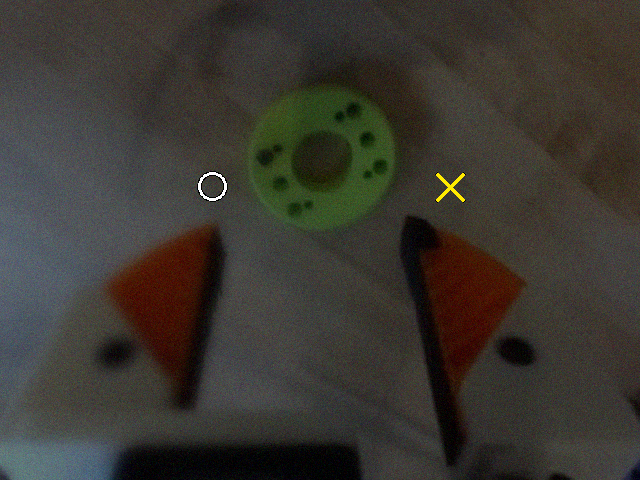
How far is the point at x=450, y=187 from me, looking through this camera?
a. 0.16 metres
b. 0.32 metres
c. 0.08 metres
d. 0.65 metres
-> b.
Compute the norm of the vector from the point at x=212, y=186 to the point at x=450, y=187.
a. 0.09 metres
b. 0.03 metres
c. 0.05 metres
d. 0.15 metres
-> d.
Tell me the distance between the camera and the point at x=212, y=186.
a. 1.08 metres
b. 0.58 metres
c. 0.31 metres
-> c.
